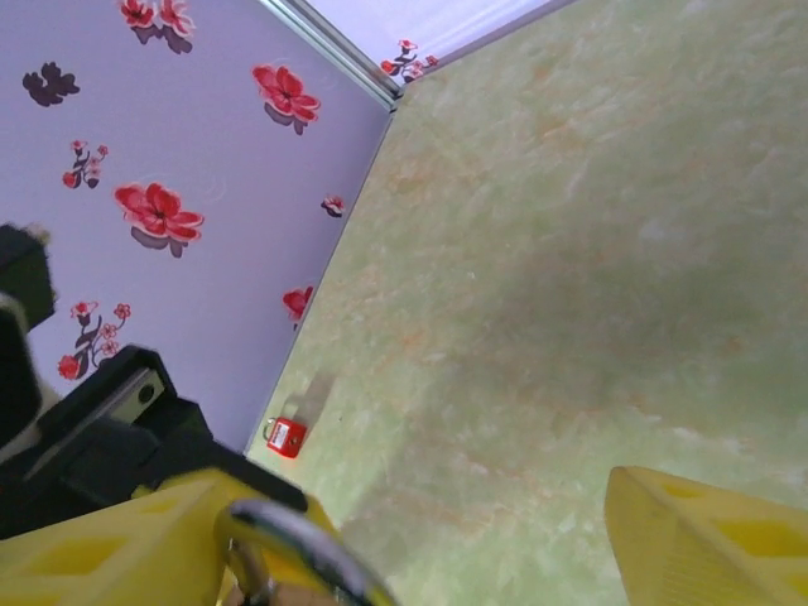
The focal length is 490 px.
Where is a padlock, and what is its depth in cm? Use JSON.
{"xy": [284, 434], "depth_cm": 57.5}
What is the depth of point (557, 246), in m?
0.417
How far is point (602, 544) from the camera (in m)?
0.291
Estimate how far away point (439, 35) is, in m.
0.720
